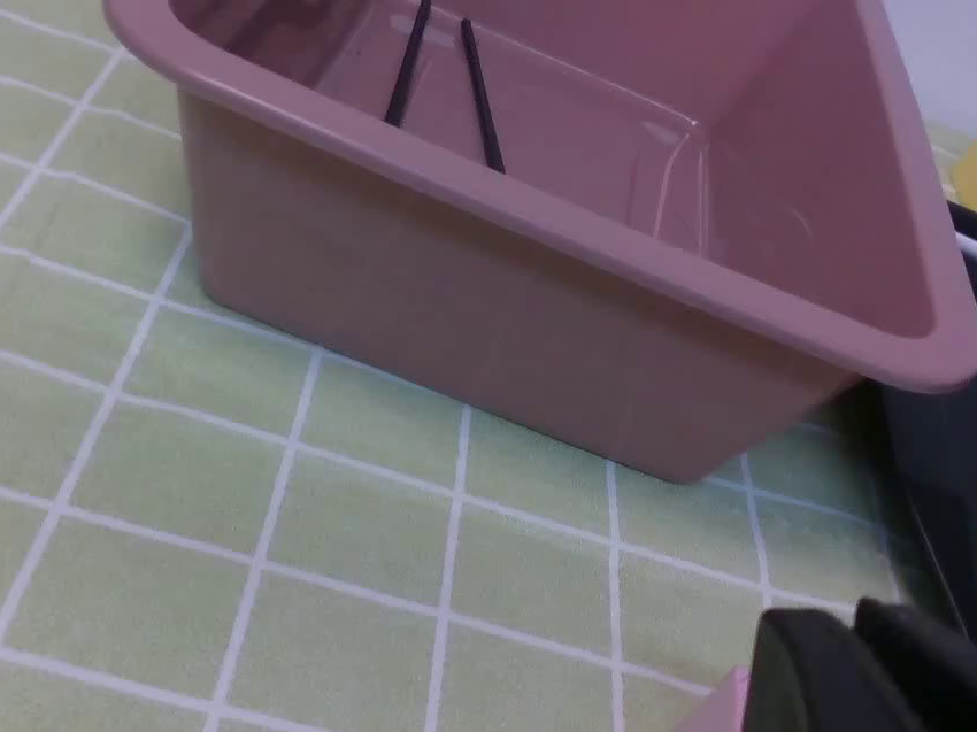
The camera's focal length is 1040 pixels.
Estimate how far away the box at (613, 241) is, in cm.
28.2
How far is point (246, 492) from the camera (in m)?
0.259
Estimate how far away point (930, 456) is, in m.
0.330
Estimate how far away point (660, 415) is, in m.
0.286
